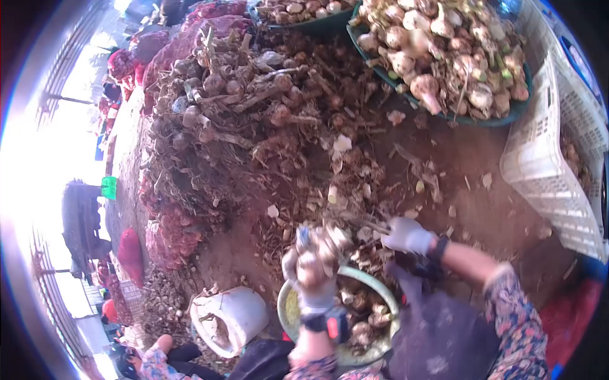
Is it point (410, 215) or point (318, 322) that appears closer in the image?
point (318, 322)

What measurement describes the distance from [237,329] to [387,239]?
0.54m

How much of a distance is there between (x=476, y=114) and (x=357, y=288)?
1.730 ft

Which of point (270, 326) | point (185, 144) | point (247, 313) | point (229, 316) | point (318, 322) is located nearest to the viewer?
point (318, 322)

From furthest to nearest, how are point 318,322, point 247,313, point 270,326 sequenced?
point 270,326 > point 247,313 > point 318,322

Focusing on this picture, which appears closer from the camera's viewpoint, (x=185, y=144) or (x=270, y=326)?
(x=185, y=144)

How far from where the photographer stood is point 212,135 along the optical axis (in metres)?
0.41

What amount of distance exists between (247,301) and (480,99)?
34.80 inches

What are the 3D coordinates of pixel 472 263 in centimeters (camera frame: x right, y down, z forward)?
(28.1, 12.5, 25.9)

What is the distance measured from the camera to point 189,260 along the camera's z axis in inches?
32.56

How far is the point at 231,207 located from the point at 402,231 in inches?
23.43

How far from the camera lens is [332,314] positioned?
28.3cm

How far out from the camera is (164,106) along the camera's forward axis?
0.36m

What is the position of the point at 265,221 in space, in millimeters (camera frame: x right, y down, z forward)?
(-184, 92, 663)

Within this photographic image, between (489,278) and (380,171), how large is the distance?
370 mm

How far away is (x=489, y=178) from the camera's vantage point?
0.40m

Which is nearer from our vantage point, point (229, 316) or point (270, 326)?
point (229, 316)

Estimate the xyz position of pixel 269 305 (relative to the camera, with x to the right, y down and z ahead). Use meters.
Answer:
(-0.191, 0.429, 0.656)

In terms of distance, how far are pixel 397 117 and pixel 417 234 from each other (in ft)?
1.07

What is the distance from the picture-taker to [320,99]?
1.738 ft

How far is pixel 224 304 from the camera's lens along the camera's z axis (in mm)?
525

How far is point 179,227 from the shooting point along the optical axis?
24.61 inches

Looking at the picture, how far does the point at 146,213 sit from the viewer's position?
4.130 feet
